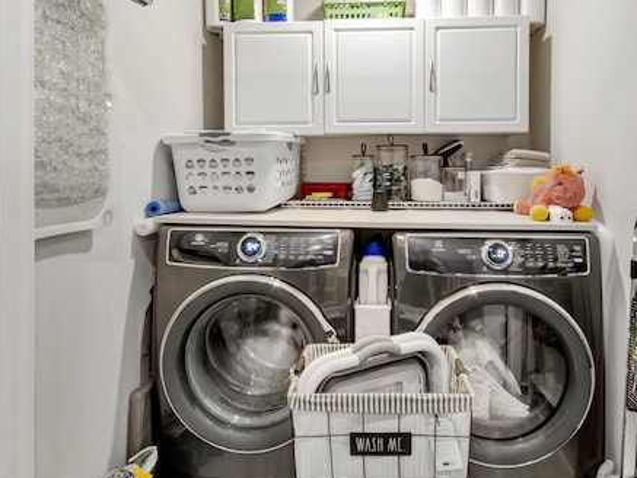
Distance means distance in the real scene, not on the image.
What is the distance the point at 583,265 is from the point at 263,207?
46.8 inches

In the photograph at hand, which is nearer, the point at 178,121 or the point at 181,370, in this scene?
the point at 181,370

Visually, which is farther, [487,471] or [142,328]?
[142,328]

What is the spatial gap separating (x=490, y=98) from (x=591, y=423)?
1426mm

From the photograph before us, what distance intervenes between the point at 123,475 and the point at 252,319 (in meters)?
0.62

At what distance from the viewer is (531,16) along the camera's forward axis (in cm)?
210

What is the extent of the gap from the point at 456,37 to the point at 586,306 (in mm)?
1356

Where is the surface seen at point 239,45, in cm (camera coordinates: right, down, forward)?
(-38, -94, 230)

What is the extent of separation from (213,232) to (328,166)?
1.06m

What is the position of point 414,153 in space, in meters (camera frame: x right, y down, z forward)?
(0.53, -0.47, 2.51)

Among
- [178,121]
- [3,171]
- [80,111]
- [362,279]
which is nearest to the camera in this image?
[3,171]

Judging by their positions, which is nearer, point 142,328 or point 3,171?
point 3,171

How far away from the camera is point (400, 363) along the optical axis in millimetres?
1345

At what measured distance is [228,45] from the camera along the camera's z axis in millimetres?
2302

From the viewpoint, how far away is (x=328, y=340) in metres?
1.59

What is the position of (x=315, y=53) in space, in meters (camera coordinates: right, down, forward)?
(-0.01, -0.90, 2.25)

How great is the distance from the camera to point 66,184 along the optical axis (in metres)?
1.37

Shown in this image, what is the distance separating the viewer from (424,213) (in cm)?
202

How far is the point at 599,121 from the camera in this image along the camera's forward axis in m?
1.61

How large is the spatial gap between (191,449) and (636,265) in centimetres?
156

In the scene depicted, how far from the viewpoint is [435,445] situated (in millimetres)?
1215

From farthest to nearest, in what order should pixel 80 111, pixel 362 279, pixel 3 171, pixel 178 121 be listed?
pixel 178 121 > pixel 362 279 > pixel 80 111 > pixel 3 171

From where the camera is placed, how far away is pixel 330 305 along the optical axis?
1.62m
